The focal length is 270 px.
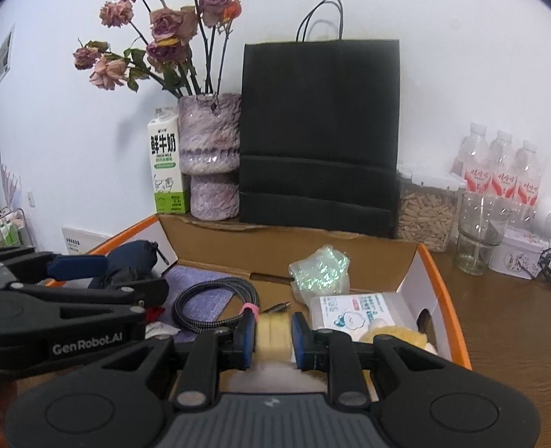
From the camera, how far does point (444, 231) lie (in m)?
0.39

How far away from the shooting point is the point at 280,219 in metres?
0.47

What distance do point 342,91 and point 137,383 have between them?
0.42m

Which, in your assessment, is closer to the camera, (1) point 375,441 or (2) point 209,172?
(1) point 375,441

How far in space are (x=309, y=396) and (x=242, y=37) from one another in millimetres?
614

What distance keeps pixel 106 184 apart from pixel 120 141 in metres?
0.17

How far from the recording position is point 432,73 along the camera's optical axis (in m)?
0.39

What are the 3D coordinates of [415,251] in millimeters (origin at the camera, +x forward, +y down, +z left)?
(270, 27, -151)

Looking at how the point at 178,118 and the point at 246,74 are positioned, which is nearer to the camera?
the point at 246,74

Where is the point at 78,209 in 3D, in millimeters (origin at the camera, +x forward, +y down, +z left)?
(885, -80, 779)

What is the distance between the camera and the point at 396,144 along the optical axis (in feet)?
1.17

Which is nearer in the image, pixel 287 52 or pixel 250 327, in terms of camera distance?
pixel 250 327

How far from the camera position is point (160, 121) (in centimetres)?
51.3

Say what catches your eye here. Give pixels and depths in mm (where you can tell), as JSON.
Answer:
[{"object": "cable", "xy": [214, 300]}, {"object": "pale yellow sponge block", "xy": [273, 332], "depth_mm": 114}, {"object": "white plastic wipes box", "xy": [354, 313], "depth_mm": 205}, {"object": "glass", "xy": [481, 234]}, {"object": "iridescent crumpled bag", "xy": [321, 273], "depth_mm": 254}, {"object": "small tin", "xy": [520, 254]}]

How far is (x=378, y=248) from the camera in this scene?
0.28 meters

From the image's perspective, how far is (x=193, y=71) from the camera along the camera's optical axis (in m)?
0.40

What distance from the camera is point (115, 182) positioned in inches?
29.70

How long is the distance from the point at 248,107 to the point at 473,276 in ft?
1.46
